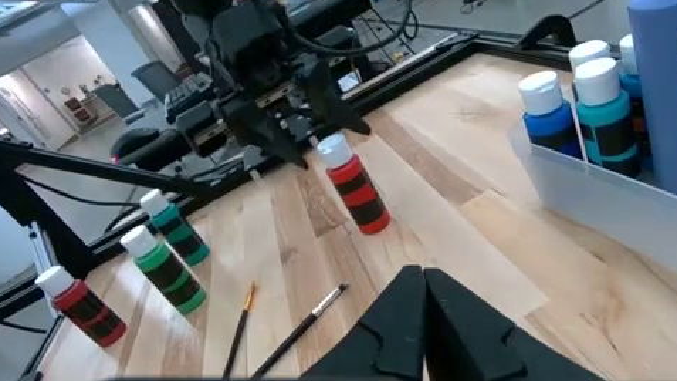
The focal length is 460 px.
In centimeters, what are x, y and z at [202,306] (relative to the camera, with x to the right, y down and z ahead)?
(-14.2, 12.2, 49.5)

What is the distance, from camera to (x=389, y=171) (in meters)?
0.548

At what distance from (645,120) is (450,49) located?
53.6cm

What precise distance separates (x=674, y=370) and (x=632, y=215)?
92 millimetres

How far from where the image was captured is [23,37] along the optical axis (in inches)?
182.61

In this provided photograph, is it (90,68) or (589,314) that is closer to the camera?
(589,314)

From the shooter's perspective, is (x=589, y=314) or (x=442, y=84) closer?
(x=589, y=314)

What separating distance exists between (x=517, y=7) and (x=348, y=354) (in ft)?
14.795

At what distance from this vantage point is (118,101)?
4.615 meters

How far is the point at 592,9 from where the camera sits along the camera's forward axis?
10.227 ft

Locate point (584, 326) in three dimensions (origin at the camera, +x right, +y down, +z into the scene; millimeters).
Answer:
(145, 80, 257)

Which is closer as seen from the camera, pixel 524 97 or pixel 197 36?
pixel 524 97

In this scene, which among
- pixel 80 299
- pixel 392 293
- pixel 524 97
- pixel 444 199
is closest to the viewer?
pixel 392 293

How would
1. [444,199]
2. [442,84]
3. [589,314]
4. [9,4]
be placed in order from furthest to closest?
[9,4] → [442,84] → [444,199] → [589,314]

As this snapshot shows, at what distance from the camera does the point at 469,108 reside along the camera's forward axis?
58.8 centimetres

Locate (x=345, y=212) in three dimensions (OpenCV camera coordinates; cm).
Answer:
(0.9, 2.5, 51.6)

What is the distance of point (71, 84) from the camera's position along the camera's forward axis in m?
4.867

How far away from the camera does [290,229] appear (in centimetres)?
54.6

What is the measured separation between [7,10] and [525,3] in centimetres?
471.1

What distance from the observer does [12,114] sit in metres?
4.701

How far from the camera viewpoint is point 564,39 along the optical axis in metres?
0.616

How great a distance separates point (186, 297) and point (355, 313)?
21.3cm

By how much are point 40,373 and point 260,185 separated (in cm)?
35.3
